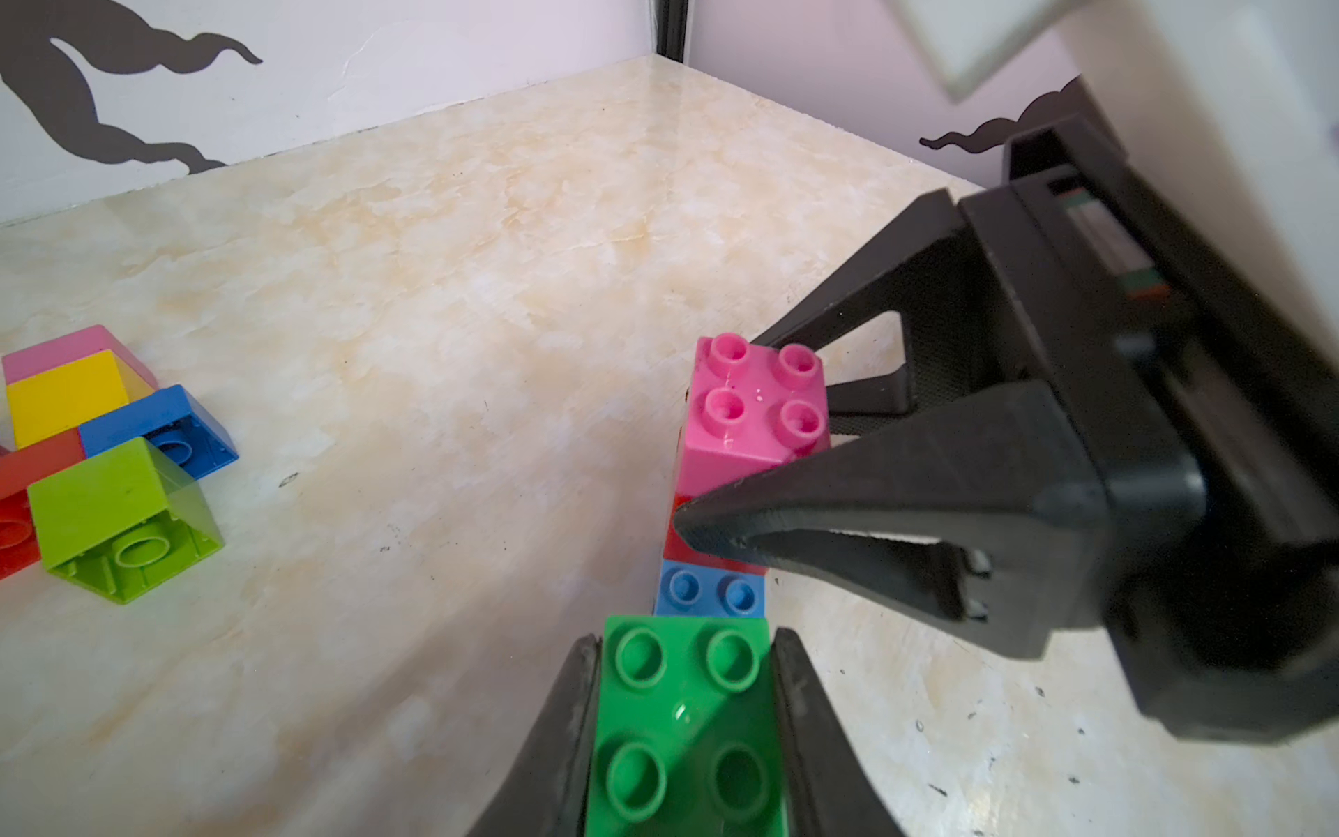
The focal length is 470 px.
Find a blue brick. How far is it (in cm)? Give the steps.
Location: (699, 591)
Endpoints: (659, 588), (764, 590)
Span in pixels = sqrt((764 - 659)^2 + (590 - 588)^2) = 105 px
Real span ≈ 2.8 cm
Depth = focal length * real span / span in pixels = 470 * 2.8 / 105 = 12.5 cm
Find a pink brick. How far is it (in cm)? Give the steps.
Location: (755, 423)
Endpoints: (687, 411), (829, 434)
Span in pixels = sqrt((829 - 687)^2 + (434 - 411)^2) = 144 px
Real span ≈ 3.0 cm
Depth = focal length * real span / span in pixels = 470 * 3.0 / 144 = 9.8 cm
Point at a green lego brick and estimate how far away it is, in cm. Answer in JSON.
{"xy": [123, 521], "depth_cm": 15.8}
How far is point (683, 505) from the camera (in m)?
0.114
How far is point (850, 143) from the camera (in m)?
0.503
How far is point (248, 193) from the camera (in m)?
0.334
